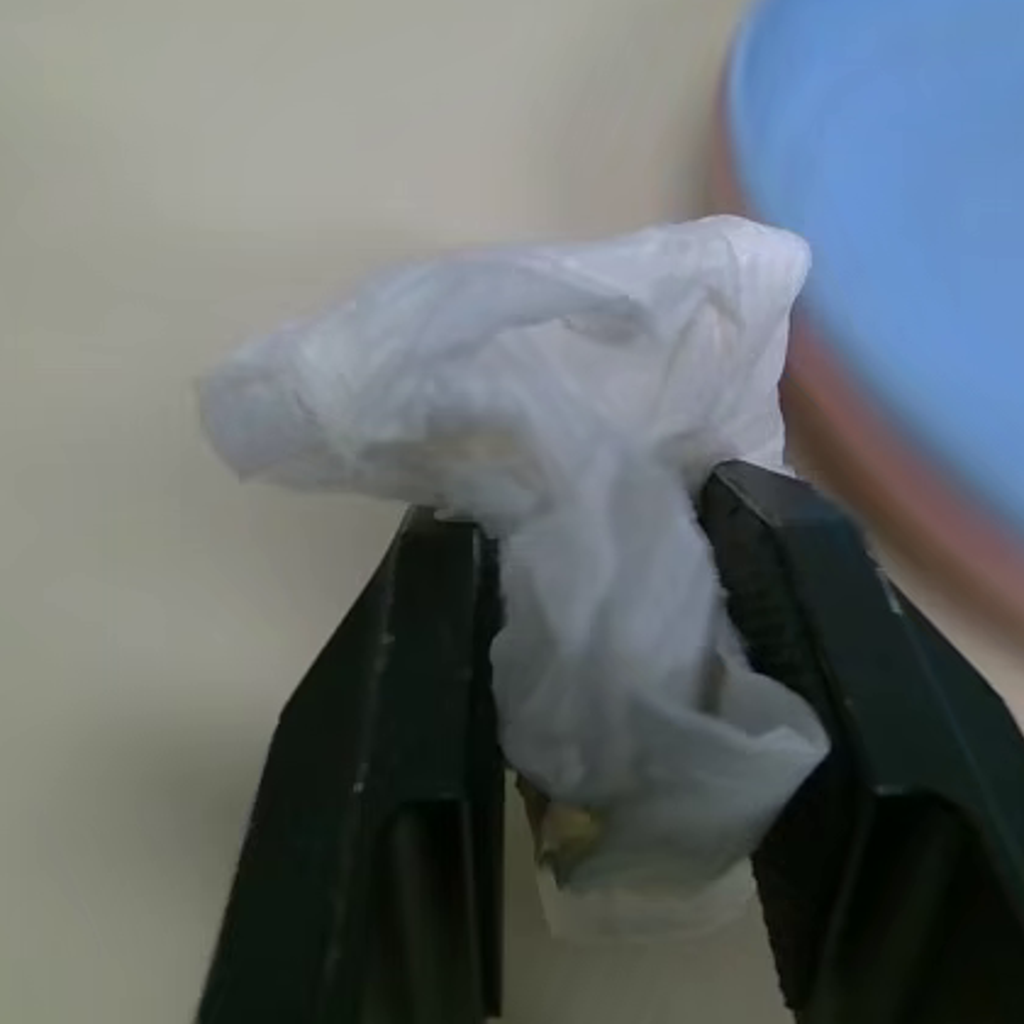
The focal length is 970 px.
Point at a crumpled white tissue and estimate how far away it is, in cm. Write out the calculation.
Location: (561, 427)
Endpoints: (493, 252), (591, 932)
Span in pixels = sqrt((591 - 493)**2 + (932 - 252)**2) = 687 px
Real span ~ 5.4 cm
Depth = focal length * real span / span in pixels = 970 * 5.4 / 687 = 7.6 cm
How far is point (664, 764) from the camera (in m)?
0.064
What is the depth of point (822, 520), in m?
0.074
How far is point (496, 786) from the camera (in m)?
0.063
